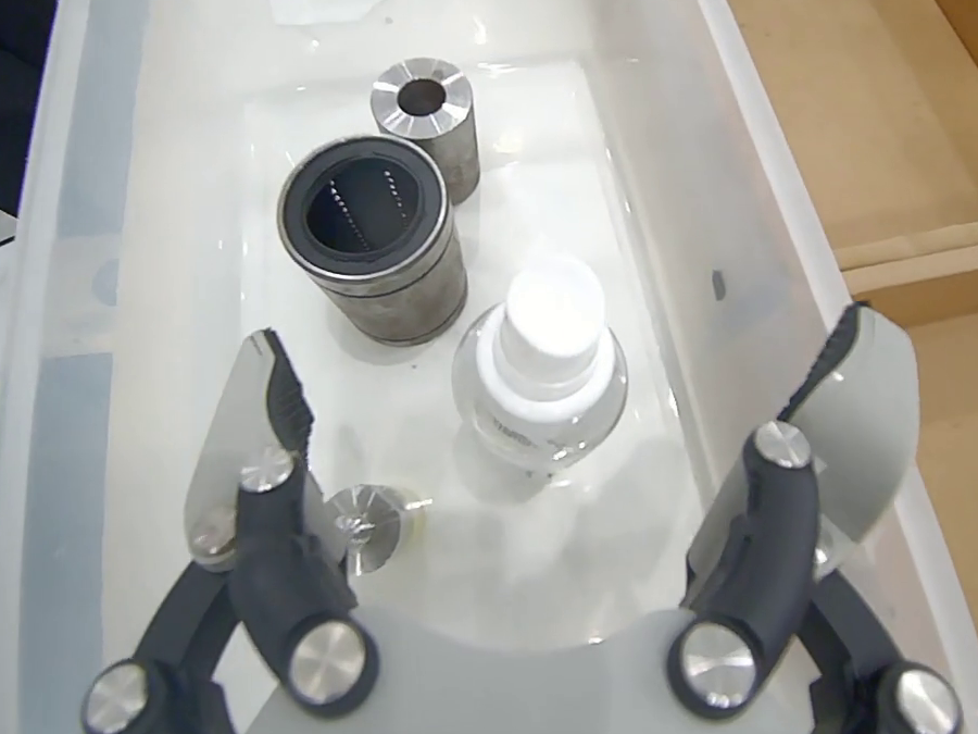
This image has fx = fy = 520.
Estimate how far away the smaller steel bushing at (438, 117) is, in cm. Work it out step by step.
Physical size ≈ 4.6 cm
Edge pixels: (387, 69), (478, 155)
Size in the image = √((478 − 387)² + (155 − 69)²) = 125 px
Depth = focal length × physical size ÷ size in the image = 520 × 4.6 ÷ 125 = 19.1 cm
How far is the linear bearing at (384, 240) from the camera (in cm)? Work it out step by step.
Physical size ≈ 4.6 cm
Edge pixels: (295, 263), (453, 223)
Size in the image = √((453 − 295)² + (263 − 223)²) = 163 px
Depth = focal length × physical size ÷ size in the image = 520 × 4.6 ÷ 163 = 14.7 cm
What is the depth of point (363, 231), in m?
0.198
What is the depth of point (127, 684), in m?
0.066
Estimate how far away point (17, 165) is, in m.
0.459
